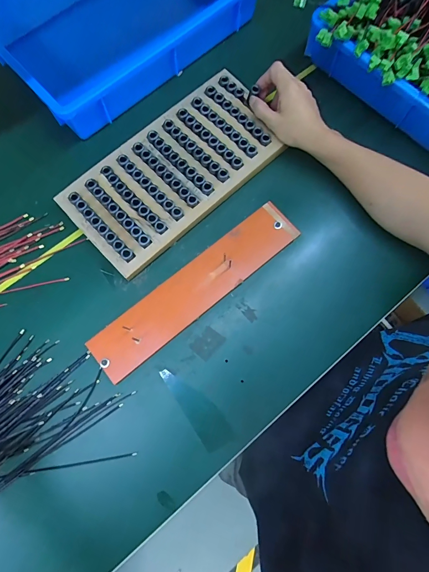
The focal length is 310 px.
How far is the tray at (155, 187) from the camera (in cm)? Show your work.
Opposite edges: (79, 230), (247, 90)
Real span: about 33.1 cm
Span in pixels = sqrt((247 - 79)^2 + (230 - 90)^2) = 219 px
Depth = focal length * real span / span in pixels = 310 * 33.1 / 219 = 46.9 cm
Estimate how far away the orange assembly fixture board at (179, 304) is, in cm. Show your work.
Opposite edges: (99, 365), (285, 216)
Real span: about 35.2 cm
Span in pixels = sqrt((285 - 99)^2 + (365 - 216)^2) = 238 px
Depth = focal length * real span / span in pixels = 310 * 35.2 / 238 = 45.8 cm
